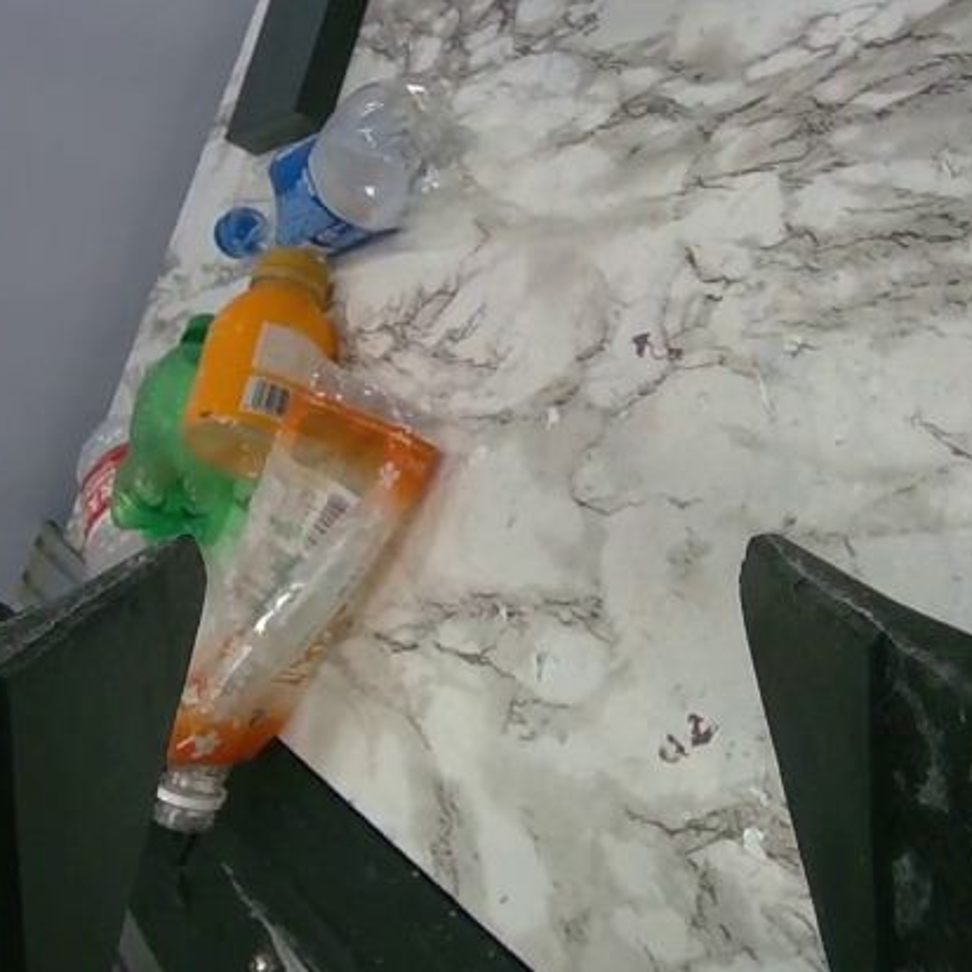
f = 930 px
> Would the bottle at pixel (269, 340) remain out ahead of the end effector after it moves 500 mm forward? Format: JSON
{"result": false}
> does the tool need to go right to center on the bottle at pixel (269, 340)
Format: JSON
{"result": false}
